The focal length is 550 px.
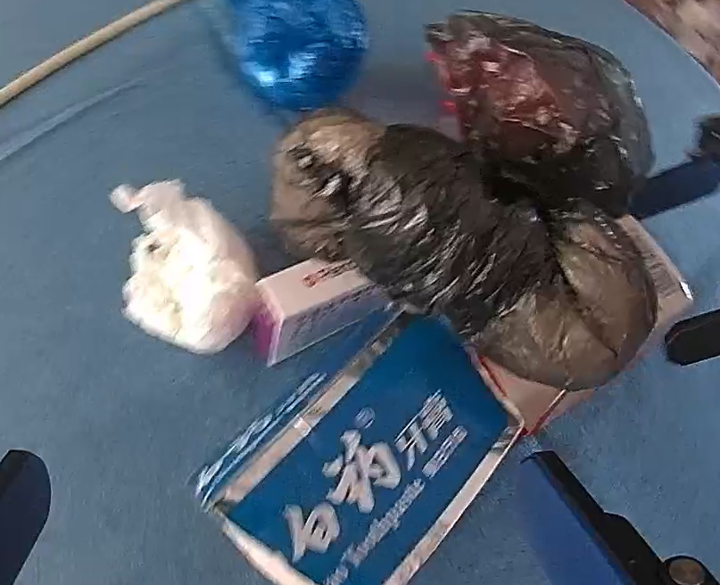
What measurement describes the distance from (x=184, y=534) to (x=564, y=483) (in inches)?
4.89

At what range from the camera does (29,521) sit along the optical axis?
84mm

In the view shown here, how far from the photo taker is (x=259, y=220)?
9.23 inches

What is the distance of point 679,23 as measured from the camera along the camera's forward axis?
1179 millimetres

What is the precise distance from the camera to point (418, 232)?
14.5 centimetres

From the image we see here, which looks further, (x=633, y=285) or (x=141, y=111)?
(x=141, y=111)

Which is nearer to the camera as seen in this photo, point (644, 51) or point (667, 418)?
point (667, 418)

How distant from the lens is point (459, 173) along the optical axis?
15.0cm

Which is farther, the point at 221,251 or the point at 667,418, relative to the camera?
the point at 667,418

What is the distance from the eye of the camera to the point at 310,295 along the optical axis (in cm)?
18.2

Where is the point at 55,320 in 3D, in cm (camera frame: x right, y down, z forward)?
(-11.8, 1.1, 19.1)

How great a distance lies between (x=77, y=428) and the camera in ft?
0.56

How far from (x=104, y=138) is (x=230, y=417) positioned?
0.16 metres

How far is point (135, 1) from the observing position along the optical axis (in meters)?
0.32

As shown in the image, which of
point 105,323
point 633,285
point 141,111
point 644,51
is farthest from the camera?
point 644,51

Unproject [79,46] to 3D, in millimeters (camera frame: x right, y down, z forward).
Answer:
(-167, -154, 282)

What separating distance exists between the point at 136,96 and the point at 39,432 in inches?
7.37

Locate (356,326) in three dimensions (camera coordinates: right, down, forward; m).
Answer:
(-0.001, 0.013, 0.211)

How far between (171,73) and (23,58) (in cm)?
10.5

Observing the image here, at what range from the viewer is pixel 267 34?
0.24 m

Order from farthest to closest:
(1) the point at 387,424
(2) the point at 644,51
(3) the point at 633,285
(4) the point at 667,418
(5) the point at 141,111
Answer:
(2) the point at 644,51
(5) the point at 141,111
(4) the point at 667,418
(1) the point at 387,424
(3) the point at 633,285

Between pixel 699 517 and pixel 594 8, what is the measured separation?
45.9 cm

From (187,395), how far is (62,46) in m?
0.25
